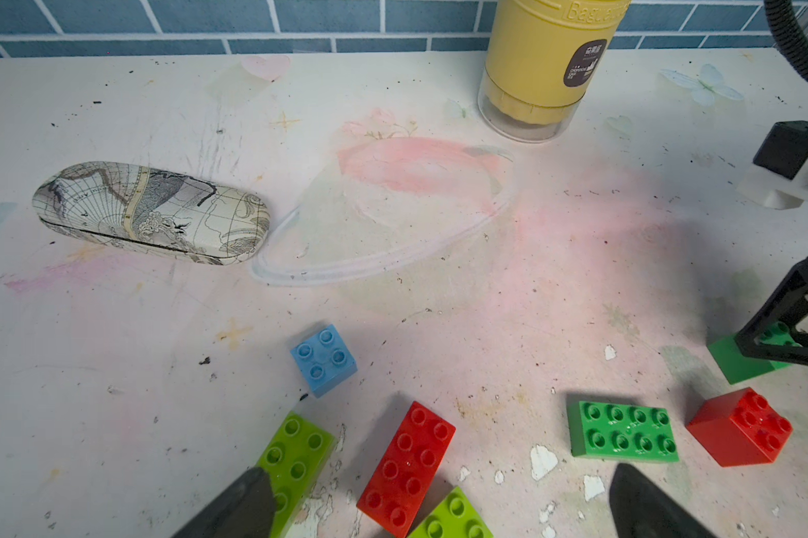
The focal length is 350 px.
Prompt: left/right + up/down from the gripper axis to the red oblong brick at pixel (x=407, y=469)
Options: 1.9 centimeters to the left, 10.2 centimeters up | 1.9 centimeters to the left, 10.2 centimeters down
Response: 1.9 centimeters to the left, 10.2 centimeters down

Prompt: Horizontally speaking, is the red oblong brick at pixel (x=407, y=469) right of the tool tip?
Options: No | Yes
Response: No

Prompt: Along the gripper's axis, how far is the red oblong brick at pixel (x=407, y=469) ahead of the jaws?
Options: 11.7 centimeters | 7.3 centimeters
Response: 7.3 centimeters

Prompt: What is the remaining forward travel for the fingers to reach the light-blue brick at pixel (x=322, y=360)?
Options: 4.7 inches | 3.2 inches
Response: 4.7 inches

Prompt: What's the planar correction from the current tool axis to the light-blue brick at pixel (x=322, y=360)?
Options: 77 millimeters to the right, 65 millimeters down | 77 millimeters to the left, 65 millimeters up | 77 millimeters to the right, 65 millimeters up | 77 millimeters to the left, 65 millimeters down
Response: 77 millimeters to the left, 65 millimeters down

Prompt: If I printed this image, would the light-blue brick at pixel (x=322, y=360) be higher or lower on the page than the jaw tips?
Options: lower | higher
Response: higher

